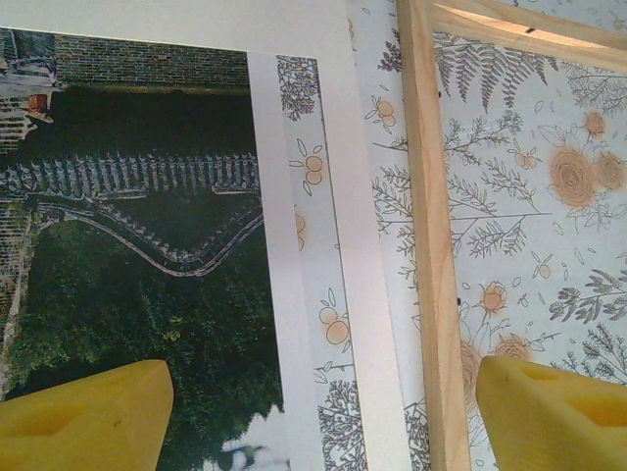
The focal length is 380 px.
Query: closer one? the spot at x=595, y=151 / the spot at x=140, y=292
Result: The spot at x=140, y=292
Query: distance camera the spot at x=336, y=300
Result: Roughly 20.2 cm
Query: Report the depth value at the spot at x=543, y=215.
Result: Roughly 25.9 cm
Query: Find the distance between the spot at x=140, y=292 and the spot at x=44, y=342.
Result: Roughly 4.1 cm
